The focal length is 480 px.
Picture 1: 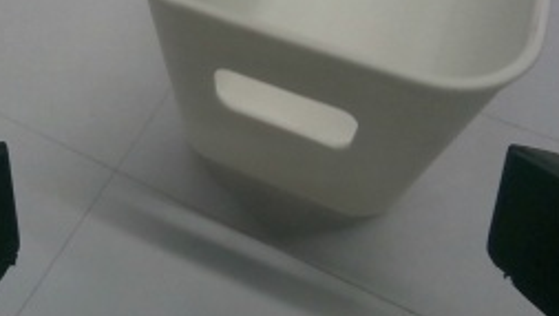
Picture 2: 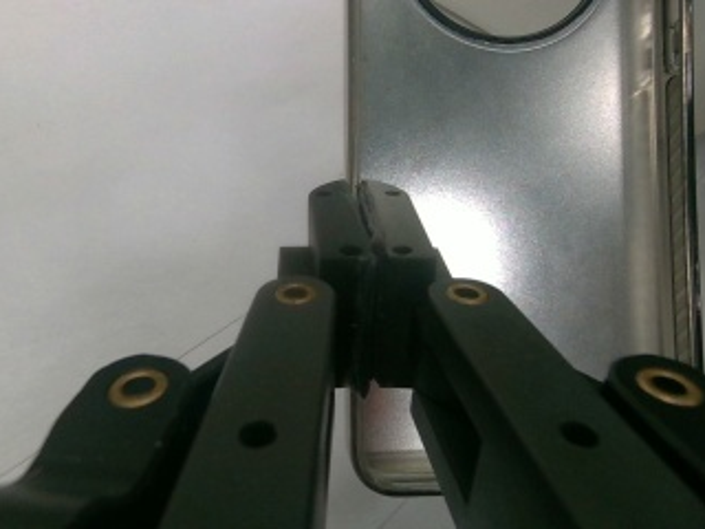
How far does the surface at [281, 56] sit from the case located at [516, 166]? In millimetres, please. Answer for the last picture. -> 243 mm
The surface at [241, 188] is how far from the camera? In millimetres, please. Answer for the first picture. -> 195 mm
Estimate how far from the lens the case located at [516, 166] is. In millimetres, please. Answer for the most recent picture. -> 108 mm
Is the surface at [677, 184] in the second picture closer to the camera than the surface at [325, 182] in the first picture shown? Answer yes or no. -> Yes
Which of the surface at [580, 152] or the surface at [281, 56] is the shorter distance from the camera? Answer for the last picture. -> The surface at [580, 152]
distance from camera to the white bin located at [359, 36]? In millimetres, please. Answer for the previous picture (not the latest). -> 238 mm
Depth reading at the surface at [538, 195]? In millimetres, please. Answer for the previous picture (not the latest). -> 89 mm
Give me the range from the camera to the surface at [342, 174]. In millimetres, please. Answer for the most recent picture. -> 251 mm
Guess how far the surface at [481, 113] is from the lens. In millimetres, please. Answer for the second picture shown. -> 108 mm
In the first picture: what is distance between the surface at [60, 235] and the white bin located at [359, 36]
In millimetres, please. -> 163 mm
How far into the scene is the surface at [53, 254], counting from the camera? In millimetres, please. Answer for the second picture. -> 197 mm
